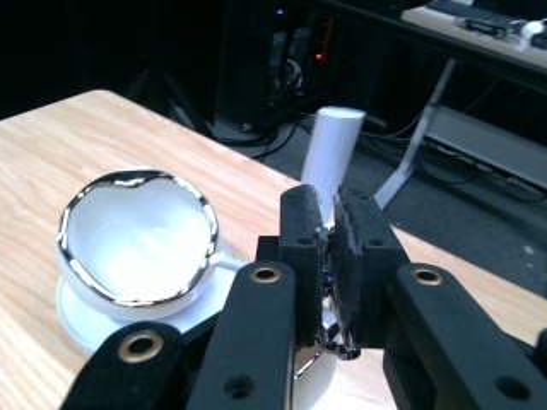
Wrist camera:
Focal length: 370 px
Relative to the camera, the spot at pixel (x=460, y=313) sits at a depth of 6.0 cm.
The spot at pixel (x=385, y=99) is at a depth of 195.8 cm.
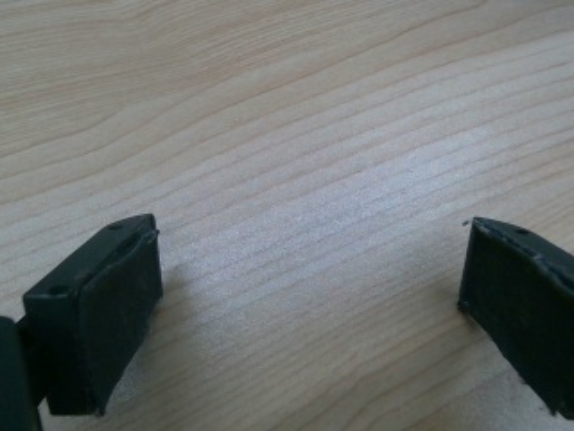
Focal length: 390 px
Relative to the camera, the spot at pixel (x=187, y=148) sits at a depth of 13.0 cm.
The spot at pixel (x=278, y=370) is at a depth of 10.3 cm.
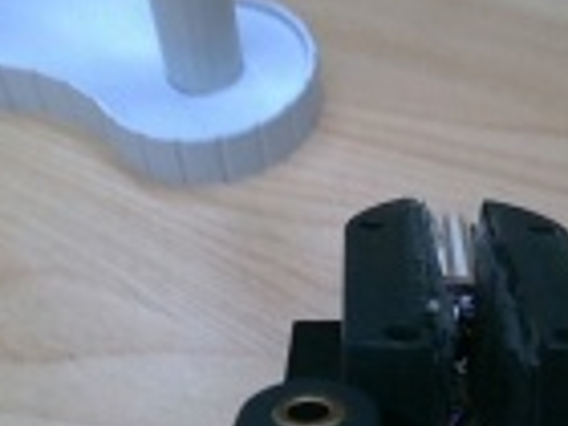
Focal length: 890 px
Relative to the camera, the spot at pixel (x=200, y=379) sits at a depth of 18.8 cm.
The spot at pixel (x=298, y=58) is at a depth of 23.1 cm.
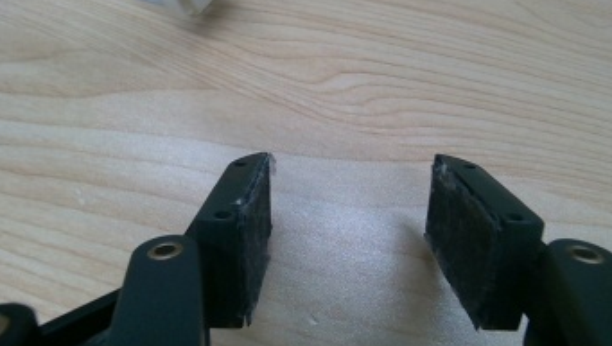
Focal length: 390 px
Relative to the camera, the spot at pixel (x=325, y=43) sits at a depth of 15.2 cm.
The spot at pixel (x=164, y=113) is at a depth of 13.3 cm.
